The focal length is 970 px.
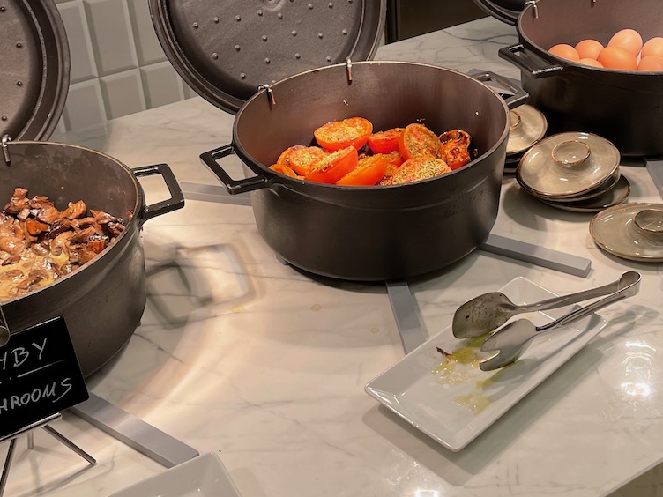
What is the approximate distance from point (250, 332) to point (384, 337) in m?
0.16

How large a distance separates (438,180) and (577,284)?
0.25m

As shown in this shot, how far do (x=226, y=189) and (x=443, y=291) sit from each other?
0.39 metres

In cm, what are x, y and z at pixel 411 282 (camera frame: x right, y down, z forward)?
(10, 4, 126)

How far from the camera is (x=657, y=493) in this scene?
103 cm

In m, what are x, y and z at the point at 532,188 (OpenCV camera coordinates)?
(0.28, -0.09, 1.35)

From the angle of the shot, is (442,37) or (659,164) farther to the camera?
(442,37)

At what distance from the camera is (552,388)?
1.10 m

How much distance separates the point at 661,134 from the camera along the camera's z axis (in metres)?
1.41

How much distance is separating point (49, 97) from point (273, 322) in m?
0.51

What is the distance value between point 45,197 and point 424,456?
603mm

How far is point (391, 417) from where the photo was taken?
1.07 meters

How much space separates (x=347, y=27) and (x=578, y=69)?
1.39 ft

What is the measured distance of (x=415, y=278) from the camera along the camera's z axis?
4.15 feet

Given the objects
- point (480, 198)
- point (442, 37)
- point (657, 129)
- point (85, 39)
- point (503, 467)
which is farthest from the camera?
point (85, 39)

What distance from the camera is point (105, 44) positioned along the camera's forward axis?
229 cm

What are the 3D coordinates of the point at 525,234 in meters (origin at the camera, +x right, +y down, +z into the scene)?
(0.27, -0.02, 1.33)

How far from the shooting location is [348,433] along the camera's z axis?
41.5 inches

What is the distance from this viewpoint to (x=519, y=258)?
1.27 m

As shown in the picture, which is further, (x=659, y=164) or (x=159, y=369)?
(x=659, y=164)

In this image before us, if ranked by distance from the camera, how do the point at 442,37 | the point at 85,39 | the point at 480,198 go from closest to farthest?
the point at 480,198 → the point at 442,37 → the point at 85,39

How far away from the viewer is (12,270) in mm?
1150

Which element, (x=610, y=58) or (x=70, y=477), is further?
(x=610, y=58)
